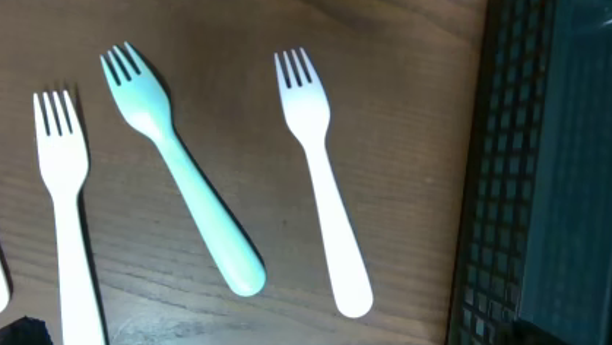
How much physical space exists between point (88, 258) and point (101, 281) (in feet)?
0.050

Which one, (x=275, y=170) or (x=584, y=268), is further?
(x=584, y=268)

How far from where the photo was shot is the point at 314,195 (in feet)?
0.914

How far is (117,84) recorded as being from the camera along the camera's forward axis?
0.836 ft

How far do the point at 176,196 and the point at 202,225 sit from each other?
0.88 inches

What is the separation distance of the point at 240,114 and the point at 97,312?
0.451 ft

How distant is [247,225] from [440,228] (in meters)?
0.116

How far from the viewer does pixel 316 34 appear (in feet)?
0.917

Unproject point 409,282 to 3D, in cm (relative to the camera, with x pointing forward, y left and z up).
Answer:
(28.8, -6.1, -6.6)

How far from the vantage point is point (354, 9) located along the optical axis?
28.3 cm

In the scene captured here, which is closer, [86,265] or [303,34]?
[86,265]

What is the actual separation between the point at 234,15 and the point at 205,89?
46 millimetres

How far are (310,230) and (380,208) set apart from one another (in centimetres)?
4.4

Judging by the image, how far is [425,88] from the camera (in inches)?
11.43

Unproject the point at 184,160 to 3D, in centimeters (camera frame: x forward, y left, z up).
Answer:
(26.5, 6.9, 0.7)

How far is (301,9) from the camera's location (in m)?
0.278

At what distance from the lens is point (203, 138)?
0.879 ft

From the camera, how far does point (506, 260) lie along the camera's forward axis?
0.238 m

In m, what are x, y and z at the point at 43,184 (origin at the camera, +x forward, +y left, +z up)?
(0.253, 0.147, -0.007)

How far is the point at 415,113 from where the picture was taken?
289 millimetres

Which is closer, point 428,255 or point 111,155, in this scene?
point 111,155
